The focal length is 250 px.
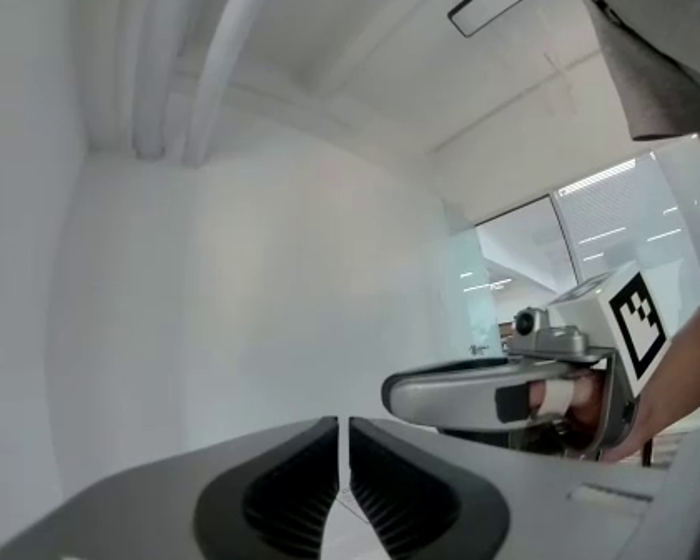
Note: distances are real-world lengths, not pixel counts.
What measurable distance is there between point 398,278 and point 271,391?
96.9cm

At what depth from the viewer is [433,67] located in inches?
59.54

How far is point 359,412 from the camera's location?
113.3cm

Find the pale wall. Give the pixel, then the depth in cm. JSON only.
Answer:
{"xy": [143, 286], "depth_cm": 78.2}

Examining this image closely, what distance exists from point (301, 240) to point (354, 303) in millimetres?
419

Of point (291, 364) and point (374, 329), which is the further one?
point (374, 329)

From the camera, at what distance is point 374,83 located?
5.368ft

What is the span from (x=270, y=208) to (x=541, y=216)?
2.50 m

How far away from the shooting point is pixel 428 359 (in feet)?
4.94

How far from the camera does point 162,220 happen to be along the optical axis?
34.13 inches

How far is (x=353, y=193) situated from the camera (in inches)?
59.19

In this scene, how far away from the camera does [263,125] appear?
1.25 metres

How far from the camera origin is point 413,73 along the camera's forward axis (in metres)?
1.57

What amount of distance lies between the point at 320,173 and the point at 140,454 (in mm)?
1570

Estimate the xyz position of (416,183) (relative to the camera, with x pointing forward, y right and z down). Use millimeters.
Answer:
(1968, 544, -794)

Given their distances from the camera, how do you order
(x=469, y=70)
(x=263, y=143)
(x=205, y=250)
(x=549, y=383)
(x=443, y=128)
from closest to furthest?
1. (x=549, y=383)
2. (x=205, y=250)
3. (x=263, y=143)
4. (x=469, y=70)
5. (x=443, y=128)

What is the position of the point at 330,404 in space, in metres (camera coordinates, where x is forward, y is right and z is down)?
(1.061, -0.090, 0.568)
